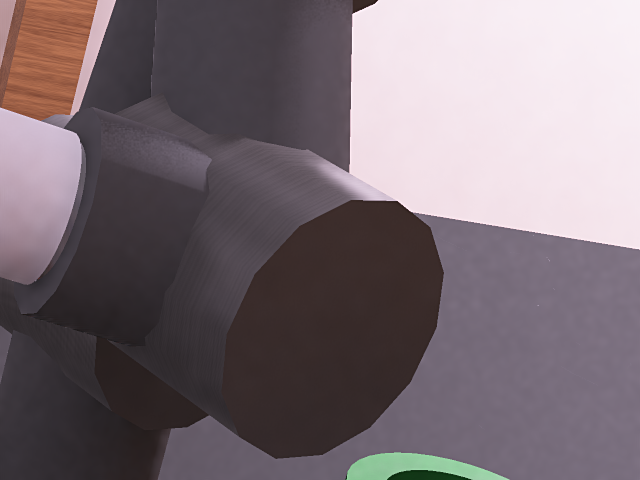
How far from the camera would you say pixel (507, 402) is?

The depth at pixel (507, 402) is 1.317 m.

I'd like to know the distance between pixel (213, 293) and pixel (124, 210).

The real-world distance between pixel (213, 293) and pixel (124, 210) is approximately 0.040 m.

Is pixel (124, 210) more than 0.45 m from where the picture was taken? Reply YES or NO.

YES

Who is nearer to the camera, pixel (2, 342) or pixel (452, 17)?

In the depth comparison of pixel (2, 342) and pixel (452, 17), the closer one is pixel (2, 342).

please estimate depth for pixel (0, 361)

The distance between the lens and pixel (0, 361) is 1.172 m.

